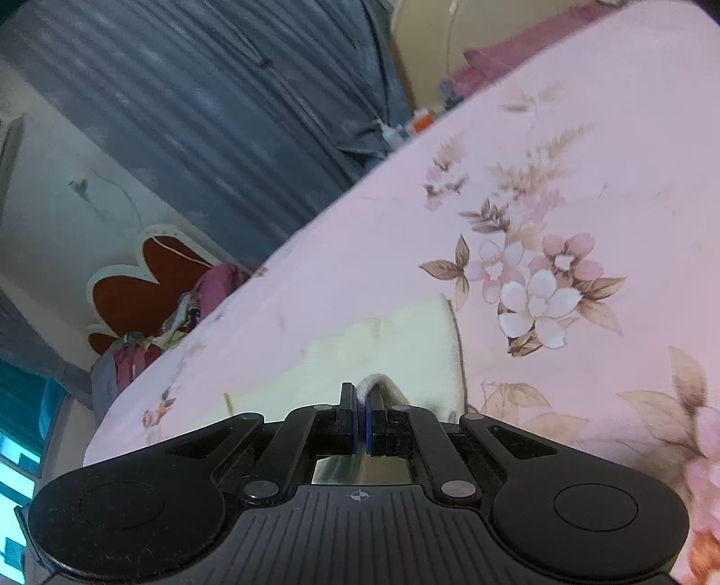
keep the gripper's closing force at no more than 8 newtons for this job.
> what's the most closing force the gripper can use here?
8 newtons
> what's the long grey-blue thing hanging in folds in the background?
it's a curtain.
> Please estimate how far the spot at pixel [624, 166] lies from the red heart-shaped headboard near [144, 288]. Use a full sentence.
The direct distance between the spot at pixel [624, 166] and the red heart-shaped headboard near [144, 288] works out to 209.2 centimetres.
> Identify the one closer to the camera: the spot at pixel [141, 401] or the sheet near [563, 180]. Use a full sentence.
Of the spot at pixel [141, 401] and the sheet near [563, 180], the camera is closer to the sheet near [563, 180].
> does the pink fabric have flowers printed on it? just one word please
yes
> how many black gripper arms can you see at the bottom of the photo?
there are two black gripper arms.
